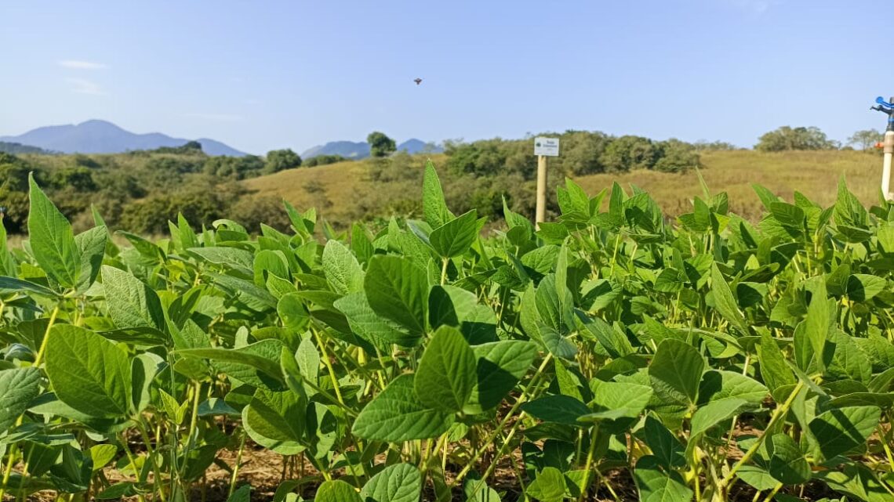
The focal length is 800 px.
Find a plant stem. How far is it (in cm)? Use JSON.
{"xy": [502, 423], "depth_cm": 76.3}
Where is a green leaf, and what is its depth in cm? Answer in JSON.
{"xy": [52, 239], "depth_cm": 77.7}
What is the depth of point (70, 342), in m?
0.755
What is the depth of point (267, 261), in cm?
79.6
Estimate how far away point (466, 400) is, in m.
0.748
